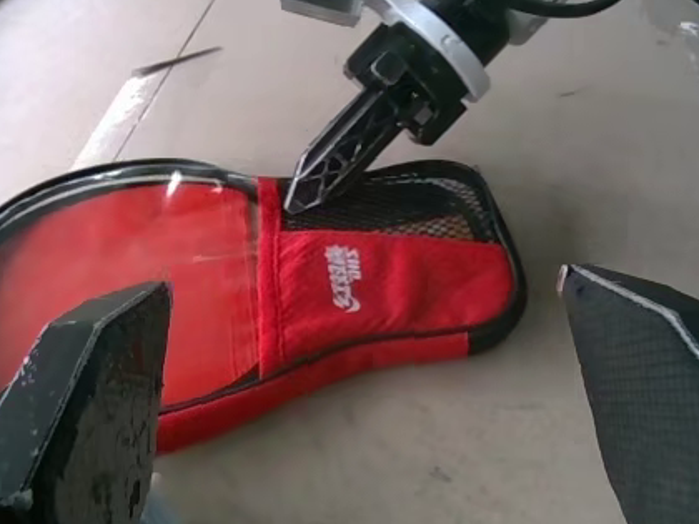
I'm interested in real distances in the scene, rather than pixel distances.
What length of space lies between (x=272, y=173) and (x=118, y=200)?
8.6 centimetres

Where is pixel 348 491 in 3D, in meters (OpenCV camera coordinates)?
(0.000, 0.084, 0.241)

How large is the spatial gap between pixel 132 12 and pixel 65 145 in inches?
6.77

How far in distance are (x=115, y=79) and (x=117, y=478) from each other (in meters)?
0.417

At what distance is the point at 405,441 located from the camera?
0.255 meters

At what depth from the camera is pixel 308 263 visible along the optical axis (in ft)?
0.960

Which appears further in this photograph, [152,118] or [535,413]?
[152,118]

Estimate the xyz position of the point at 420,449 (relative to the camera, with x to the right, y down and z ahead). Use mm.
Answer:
(27, 72, 252)

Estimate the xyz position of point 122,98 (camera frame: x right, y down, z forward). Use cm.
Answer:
(-14.9, -10.8, 42.2)

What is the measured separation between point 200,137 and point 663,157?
0.877 feet

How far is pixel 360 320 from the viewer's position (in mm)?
277

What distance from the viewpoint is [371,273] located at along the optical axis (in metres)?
0.291

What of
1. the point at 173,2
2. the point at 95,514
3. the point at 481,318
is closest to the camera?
the point at 95,514

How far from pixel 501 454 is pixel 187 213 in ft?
0.598

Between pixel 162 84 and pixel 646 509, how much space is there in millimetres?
418

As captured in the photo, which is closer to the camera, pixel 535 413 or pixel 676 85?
pixel 535 413

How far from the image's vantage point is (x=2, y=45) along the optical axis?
1.549 ft

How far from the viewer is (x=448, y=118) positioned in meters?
0.297

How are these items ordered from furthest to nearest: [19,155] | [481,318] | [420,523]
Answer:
[19,155], [481,318], [420,523]

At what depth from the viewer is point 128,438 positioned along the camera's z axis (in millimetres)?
79

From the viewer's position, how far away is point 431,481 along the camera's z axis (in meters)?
0.244

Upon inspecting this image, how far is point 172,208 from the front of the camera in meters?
0.322

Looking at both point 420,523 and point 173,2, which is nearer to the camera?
point 420,523
